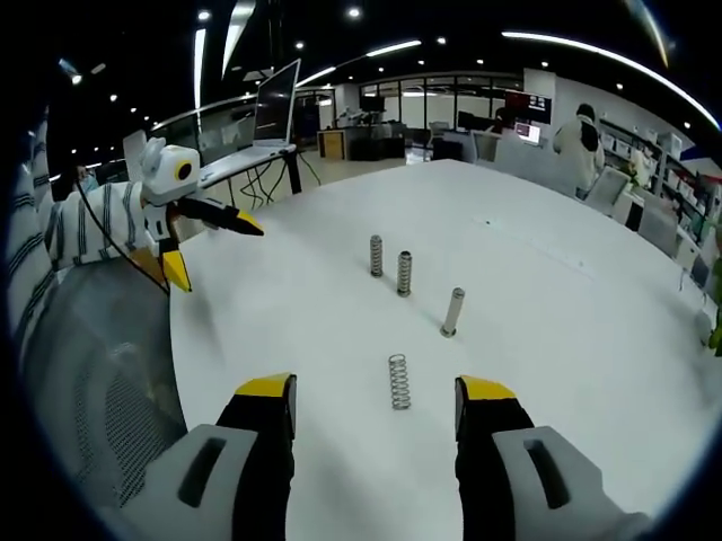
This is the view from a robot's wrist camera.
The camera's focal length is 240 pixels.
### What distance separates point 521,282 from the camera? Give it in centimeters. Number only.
29.9

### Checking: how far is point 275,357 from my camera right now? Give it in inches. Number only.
8.8

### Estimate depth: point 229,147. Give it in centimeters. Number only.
454.2

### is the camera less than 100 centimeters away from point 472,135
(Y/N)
N.

